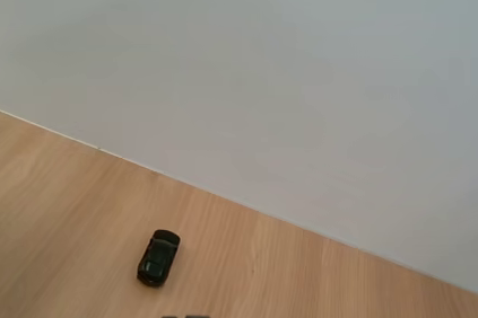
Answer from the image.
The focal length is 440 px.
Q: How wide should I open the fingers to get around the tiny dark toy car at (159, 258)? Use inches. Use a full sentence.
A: Side to side, the width of the tiny dark toy car at (159, 258) is about 1.1 in.
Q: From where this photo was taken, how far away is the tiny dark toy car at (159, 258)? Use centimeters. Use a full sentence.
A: The tiny dark toy car at (159, 258) lies at roughly 40.2 cm from the camera.
